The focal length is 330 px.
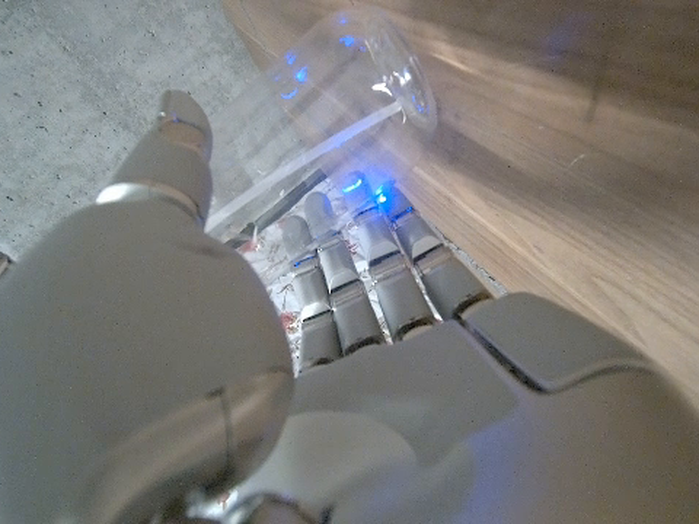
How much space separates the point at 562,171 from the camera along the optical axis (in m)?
0.136

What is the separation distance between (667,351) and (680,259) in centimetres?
5.9

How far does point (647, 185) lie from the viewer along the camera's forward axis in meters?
0.107

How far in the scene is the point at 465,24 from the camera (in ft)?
0.442

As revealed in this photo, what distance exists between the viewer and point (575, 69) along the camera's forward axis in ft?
0.347

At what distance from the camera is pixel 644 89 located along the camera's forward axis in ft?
0.300

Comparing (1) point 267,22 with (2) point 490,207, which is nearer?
(2) point 490,207

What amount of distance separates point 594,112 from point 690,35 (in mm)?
32

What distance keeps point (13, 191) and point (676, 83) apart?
960 mm

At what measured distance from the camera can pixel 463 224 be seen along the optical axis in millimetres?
262

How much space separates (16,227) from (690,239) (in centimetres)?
101.5

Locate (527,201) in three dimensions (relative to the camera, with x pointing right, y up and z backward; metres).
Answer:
(0.093, 0.029, -0.169)

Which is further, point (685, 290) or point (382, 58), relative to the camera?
point (382, 58)

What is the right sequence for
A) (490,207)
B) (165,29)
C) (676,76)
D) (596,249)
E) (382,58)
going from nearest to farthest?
1. (676,76)
2. (596,249)
3. (382,58)
4. (490,207)
5. (165,29)

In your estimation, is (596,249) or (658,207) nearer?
(658,207)

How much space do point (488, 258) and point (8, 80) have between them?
0.819 m

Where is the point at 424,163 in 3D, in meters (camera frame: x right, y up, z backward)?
(0.059, 0.071, -0.258)

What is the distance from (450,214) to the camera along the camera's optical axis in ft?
0.900

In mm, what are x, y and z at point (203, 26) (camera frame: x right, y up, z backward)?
(-290, 429, -663)

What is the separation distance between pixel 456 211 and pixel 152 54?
69.3 centimetres

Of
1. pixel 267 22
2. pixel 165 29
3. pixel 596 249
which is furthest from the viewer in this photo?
pixel 165 29

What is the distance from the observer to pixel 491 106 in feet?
0.495

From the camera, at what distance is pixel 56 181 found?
2.269ft
